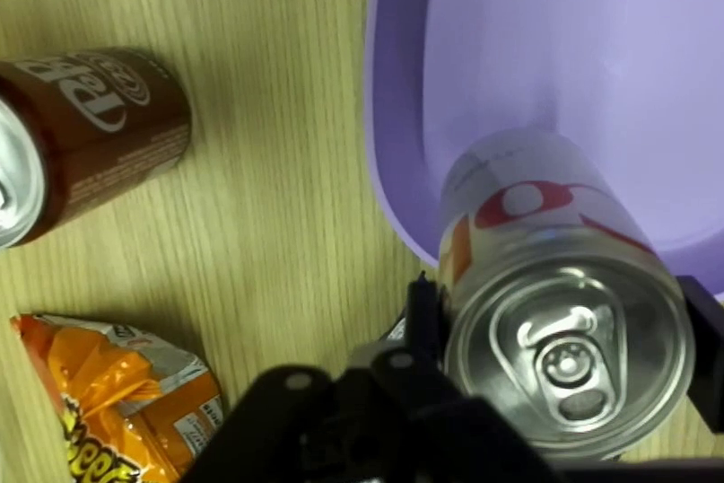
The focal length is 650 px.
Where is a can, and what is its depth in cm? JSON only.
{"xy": [5, 142], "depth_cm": 18.7}
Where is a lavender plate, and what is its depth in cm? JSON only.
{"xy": [683, 45], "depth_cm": 26.0}
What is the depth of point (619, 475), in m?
0.09
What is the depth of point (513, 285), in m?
0.14
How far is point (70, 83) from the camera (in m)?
0.21
